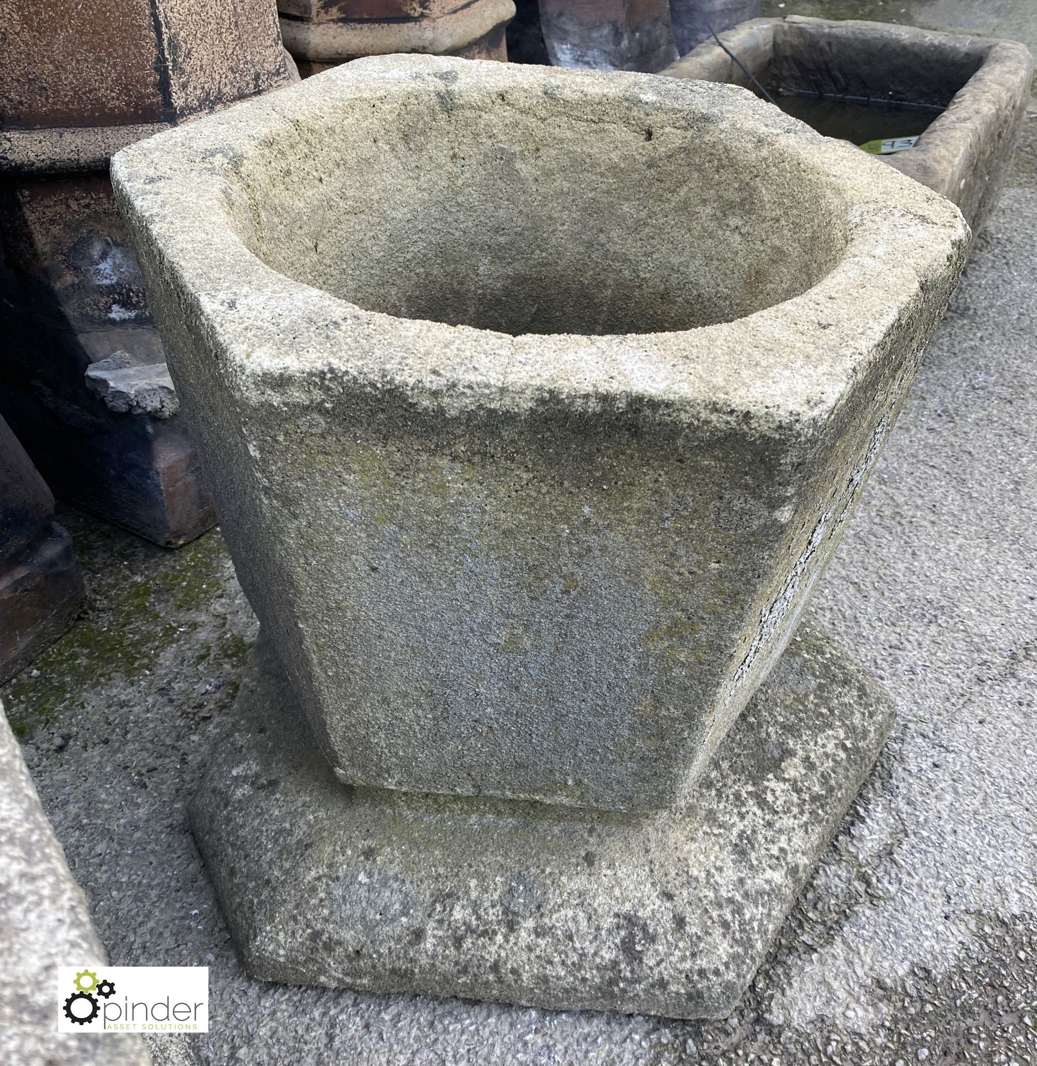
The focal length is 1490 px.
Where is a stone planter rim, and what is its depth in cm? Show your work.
Position in the image: (535, 362)
Edges: (131, 228), (906, 298)
Span in pixels = sqrt((906 - 131)^2 + (298 - 228)^2) = 778 px
Real span: about 41.9 cm
Distance = focal length * real span / span in pixels = 1490 * 41.9 / 778 = 80.2 cm
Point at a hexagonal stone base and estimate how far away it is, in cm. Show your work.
Position in the image: (532, 858)
Edges: (218, 885), (836, 826)
Span in pixels = sqrt((836 - 218)^2 + (885 - 826)^2) = 621 px
Real span: about 42.9 cm
Distance = focal length * real span / span in pixels = 1490 * 42.9 / 621 = 102.9 cm
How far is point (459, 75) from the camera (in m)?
1.07
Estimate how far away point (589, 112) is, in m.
1.07
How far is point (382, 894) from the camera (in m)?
1.01
